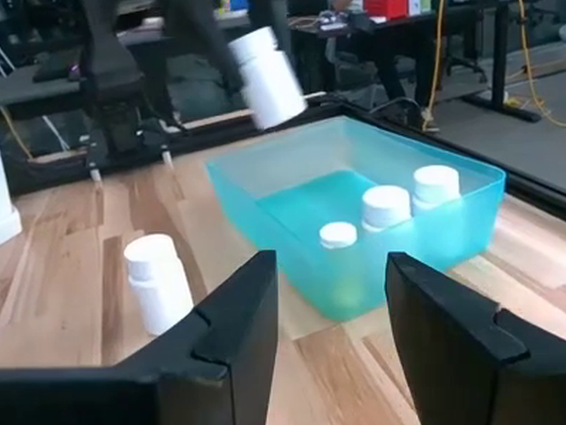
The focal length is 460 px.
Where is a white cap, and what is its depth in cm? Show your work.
Location: (338, 233)
Edge pixels: (319, 237), (356, 233)
Size in the image = √((356 − 319)² + (237 − 233)²) = 37 px
Actual size ≈ 2.7 cm
Depth = focal length × actual size ÷ size in the image = 460 × 2.7 ÷ 37 = 33.6 cm
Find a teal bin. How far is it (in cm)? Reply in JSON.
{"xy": [294, 181], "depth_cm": 57.1}
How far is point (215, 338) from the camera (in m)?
0.065
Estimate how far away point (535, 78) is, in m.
3.924
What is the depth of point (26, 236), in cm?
54.9
